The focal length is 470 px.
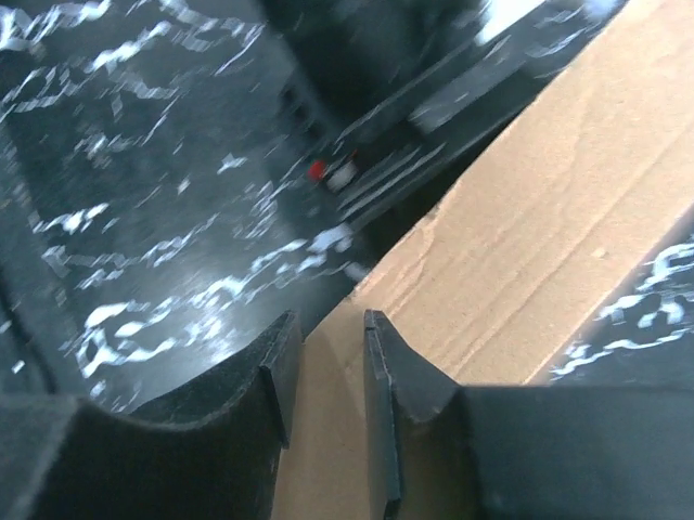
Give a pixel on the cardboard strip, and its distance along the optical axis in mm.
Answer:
[588,184], 155 mm

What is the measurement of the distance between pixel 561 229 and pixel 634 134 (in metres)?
0.041

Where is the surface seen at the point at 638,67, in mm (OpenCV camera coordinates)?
(100, -66, 159)

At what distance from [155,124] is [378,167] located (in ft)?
0.638

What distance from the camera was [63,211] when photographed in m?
0.307

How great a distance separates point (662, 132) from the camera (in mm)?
153

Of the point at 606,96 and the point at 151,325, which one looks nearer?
the point at 606,96

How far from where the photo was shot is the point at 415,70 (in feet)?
0.601

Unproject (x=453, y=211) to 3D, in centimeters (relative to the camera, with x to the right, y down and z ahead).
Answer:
(3.7, -1.7, 16.4)

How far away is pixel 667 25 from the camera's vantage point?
15.6 centimetres

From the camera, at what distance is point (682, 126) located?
152 millimetres

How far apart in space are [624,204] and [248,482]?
5.54 inches

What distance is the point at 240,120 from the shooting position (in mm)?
317

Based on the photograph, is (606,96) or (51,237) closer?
(606,96)

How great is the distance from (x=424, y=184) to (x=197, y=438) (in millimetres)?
163

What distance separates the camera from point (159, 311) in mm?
309

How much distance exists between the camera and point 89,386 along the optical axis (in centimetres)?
30.5

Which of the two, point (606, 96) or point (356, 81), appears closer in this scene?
point (606, 96)
